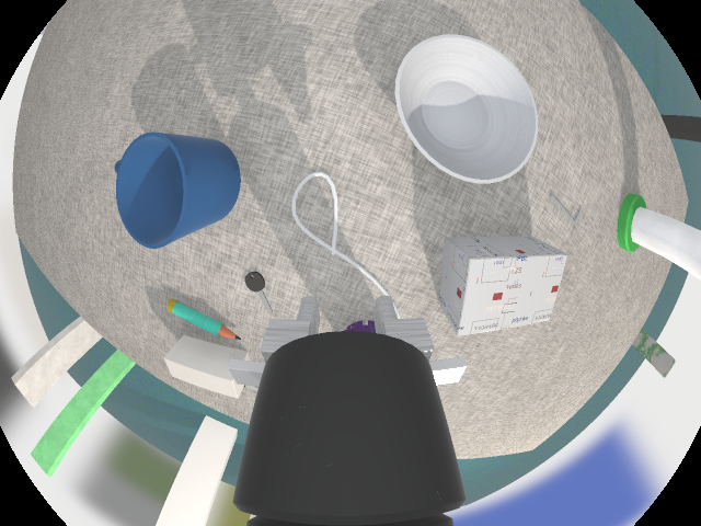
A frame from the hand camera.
**Question:** distance from camera to the box seen at (498,282)? Use millimetres. Digits only.
**Answer:** 162

**Question:** I need to know which is nearer the camera, the bowl seen at (467,109) or the hex key seen at (565,212).
**Answer:** bowl

**Question:** Next: the mug seen at (161,186) or the block seen at (205,365), which is closer to the camera?
**Answer:** mug

**Question:** Need depth of the spot at pixel (357,300) from the camera. Use millimetres. Digits only.
**Answer:** 237

**Question:** Camera-to-spot at pixel (600,333) range? Use millimetres. Digits only.
**Answer:** 259

**Question:** whether the marker seen at (199,319) is farther from the viewer than the spot at pixel (183,148)
**Answer:** Yes.

